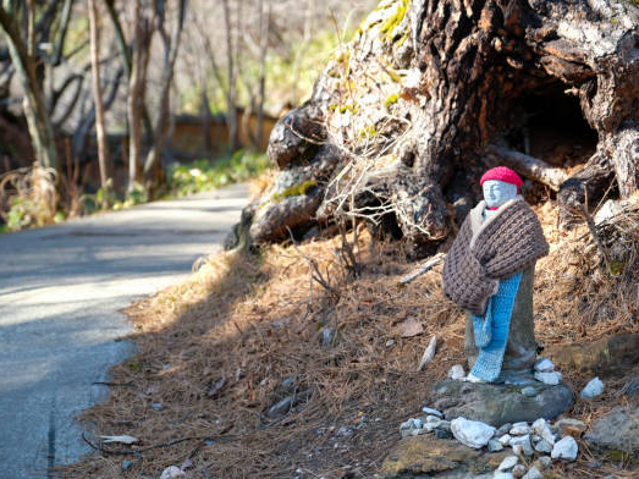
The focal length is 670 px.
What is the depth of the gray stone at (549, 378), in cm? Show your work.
Edges: (534, 376), (561, 375)
Real size ≈ 14.9 cm
Size in the image = √((561 - 534)² + (376 - 375)²) = 27 px
Distance = focal length × real size / size in the image = 670 × 14.9 / 27 = 369.7 cm
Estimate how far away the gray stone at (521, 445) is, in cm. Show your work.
Edges: (509, 444), (531, 444)
Real size ≈ 10.9 cm
Size in the image = 531 - 509 = 22 px
Distance = focal length × real size / size in the image = 670 × 10.9 / 22 = 332.0 cm
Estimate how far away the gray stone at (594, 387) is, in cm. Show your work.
Edges: (600, 378), (583, 398)
Real size ≈ 14.1 cm
Size in the image = √((600 - 583)² + (398 - 378)²) = 26 px
Distance = focal length × real size / size in the image = 670 × 14.1 / 26 = 363.3 cm
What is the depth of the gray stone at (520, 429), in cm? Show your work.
Edges: (508, 431), (531, 428)
Real size ≈ 12.0 cm
Size in the image = √((531 - 508)² + (431 - 428)²) = 23 px
Distance = focal length × real size / size in the image = 670 × 12.0 / 23 = 349.6 cm
